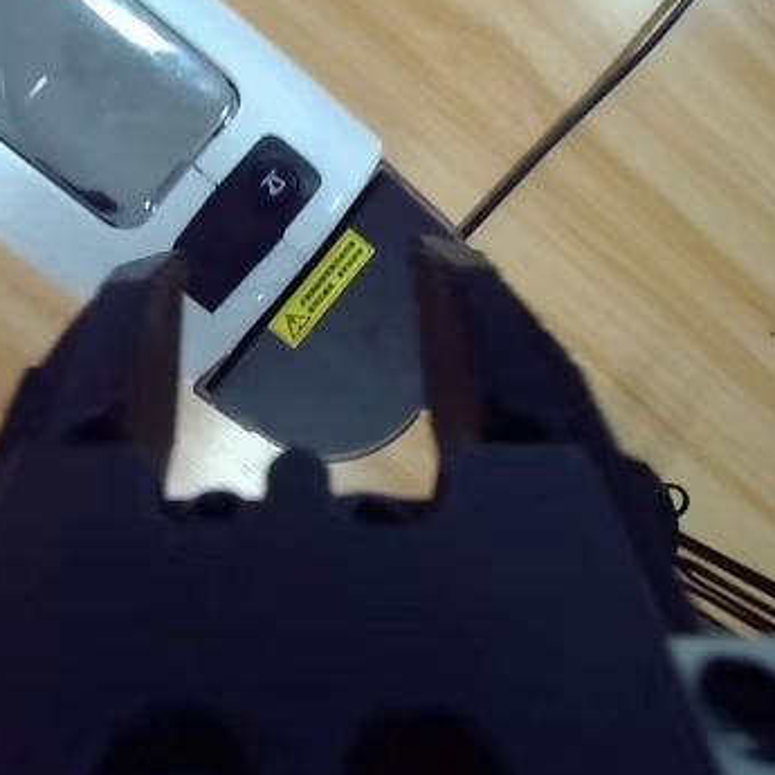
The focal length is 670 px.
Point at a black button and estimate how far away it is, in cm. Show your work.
Position in the image: (268, 187)
Opposite edges: (211, 196), (271, 248)
Apparent span = sqrt((271 - 211)^2 + (248 - 196)^2) = 79 px
Physical span: about 2.0 cm
Depth = focal length * physical span / apparent span = 670 * 2.0 / 79 = 17.0 cm
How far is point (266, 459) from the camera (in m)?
0.398
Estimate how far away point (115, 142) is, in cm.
17.0
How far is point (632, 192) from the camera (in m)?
0.428
